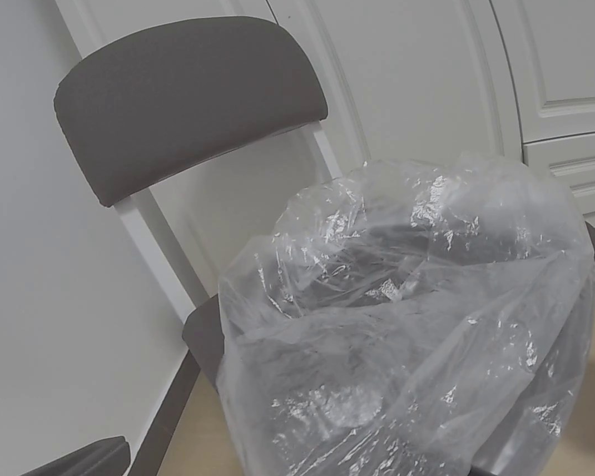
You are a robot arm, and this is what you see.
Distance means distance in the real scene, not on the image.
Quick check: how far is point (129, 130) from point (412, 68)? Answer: Around 48.6 cm, point to point.
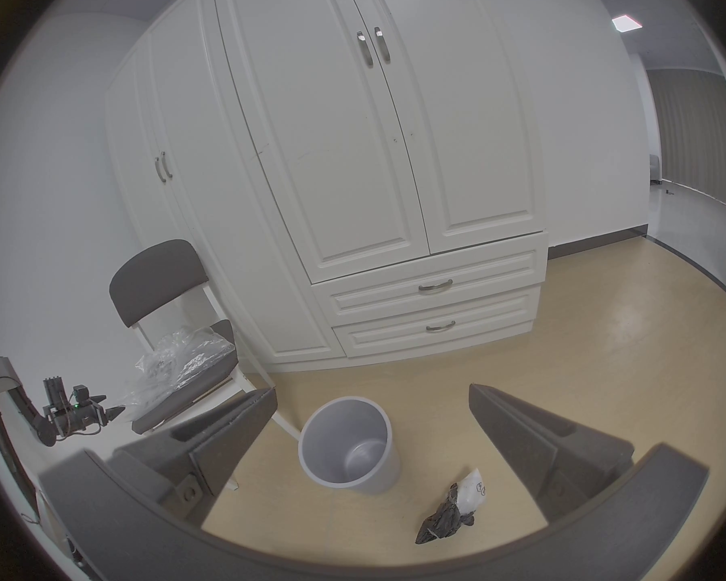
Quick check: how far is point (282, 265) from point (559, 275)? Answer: Around 144.0 cm, point to point.
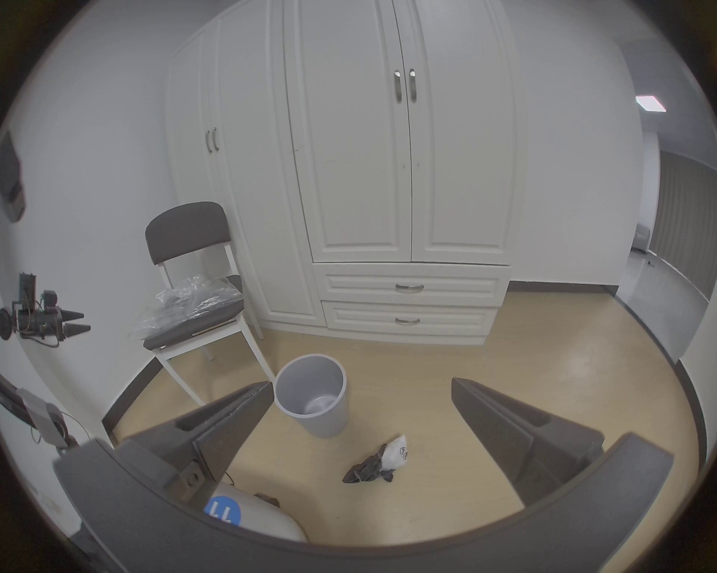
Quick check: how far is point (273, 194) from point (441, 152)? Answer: Around 62.2 cm, point to point.
